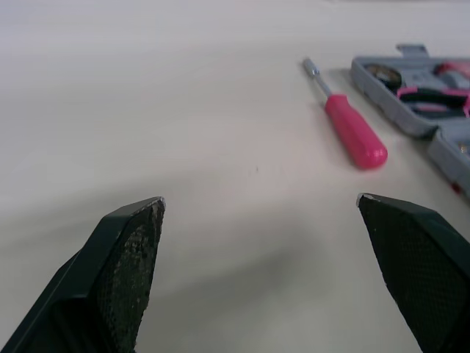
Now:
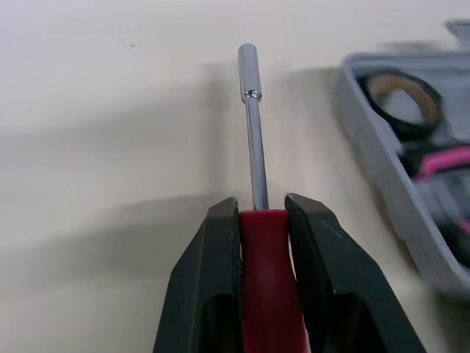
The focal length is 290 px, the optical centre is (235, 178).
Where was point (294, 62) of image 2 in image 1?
[325, 64]
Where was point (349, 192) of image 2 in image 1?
[367, 109]
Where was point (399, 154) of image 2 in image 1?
[387, 91]
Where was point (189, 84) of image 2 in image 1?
[280, 70]
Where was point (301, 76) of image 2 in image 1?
[331, 70]
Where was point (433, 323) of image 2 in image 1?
[413, 145]
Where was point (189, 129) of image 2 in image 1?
[288, 86]
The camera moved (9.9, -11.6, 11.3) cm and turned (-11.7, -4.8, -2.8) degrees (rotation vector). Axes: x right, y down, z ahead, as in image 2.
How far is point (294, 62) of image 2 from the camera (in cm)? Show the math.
Match in image 1: (325, 64)
Lens distortion: small
Corrected for the turn = (325, 64) rotated by (11.7, 4.8, 2.8) degrees = (372, -11)
Disparity in x = 372 − 294 = 78 px
Pixels from centre = 372 − 235 = 137 px
Depth = (focal length × move right − pixels from centre × move ahead) ÷ disparity = (290 × 9.9 − 137 × 11.3) ÷ 78 = (2871 − 1548.1) ÷ 78 = 1322.9 ÷ 78 = 17.0 cm
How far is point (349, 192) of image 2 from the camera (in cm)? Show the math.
Match in image 1: (367, 109)
Lens distortion: small
Corrected for the turn = (367, 109) rotated by (11.7, 4.8, 2.8) degrees = (414, 46)
Disparity in y = 46 − 192 = -146 px
Pixels from centre = 46 − 178 = -132 px
Depth = (focal length × move down − pixels from centre × move ahead) ÷ disparity = (290 × (-11.6) − (-132) × 11.3) ÷ (-146) = (-3364 − (-1491.6)) ÷ (-146) = -1872.4 ÷ (-146) = 12.8 cm
